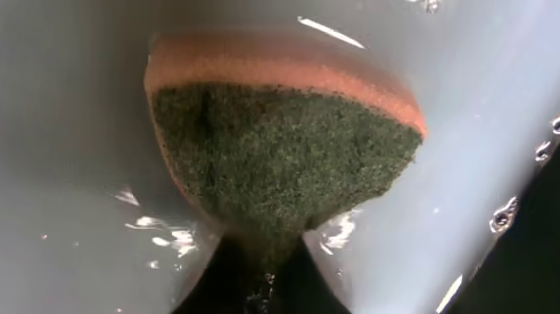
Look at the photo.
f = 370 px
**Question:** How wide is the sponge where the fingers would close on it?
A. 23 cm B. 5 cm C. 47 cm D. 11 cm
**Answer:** B

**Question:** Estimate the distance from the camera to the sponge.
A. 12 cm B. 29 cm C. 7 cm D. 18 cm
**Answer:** C

